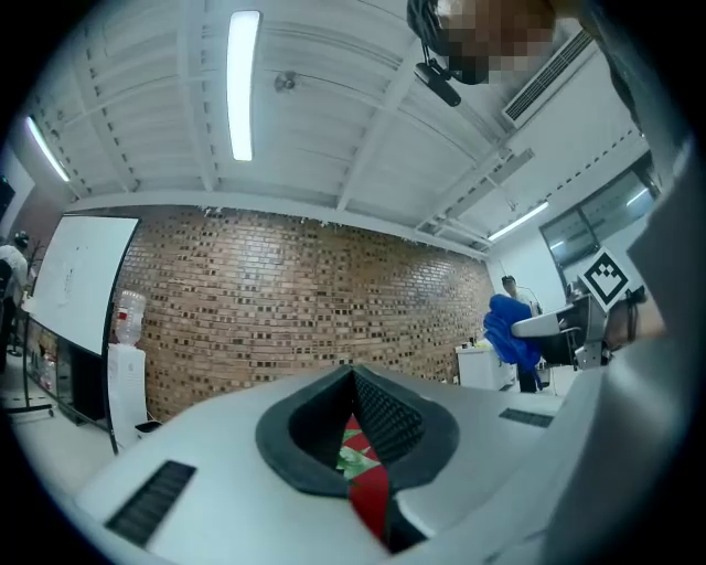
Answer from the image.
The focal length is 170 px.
Give the depth of the point at (399, 309) relative to the camera. Roughly is fine. Reply in plain English.
Answer: 2.2 meters or so.
How far off is the point at (207, 267) from whoever took this picture? Roughly is fine. Reply in plain English.
Answer: 1.5 meters or so.
At what distance from the camera does the point at (394, 273) appear? Roughly is fine. Reply in plain English.
Answer: Maybe 2.4 meters.
I'm trying to tell which is farther from the camera, the point at (274, 296) or the point at (402, 291). Reply in plain English.
Answer: It would be the point at (402, 291).
Can you tell how far the point at (310, 222) is from the camera? Roughly is fine. Reply in plain English.
Answer: About 2.3 meters from the camera.
Quick one: depth of the point at (225, 221)? Roughly is fine. Reply in plain English.
Answer: 1.8 meters, roughly.
How far is it from the point at (225, 221) over to the point at (402, 291)? Roughly is fine. Reply in plain English.
Answer: Roughly 2.6 meters in a straight line.
What's the spatial distance between the point at (310, 222) and the point at (394, 273)? Roughly is fine. Reply in plain English.
Answer: Just about 1.4 meters.
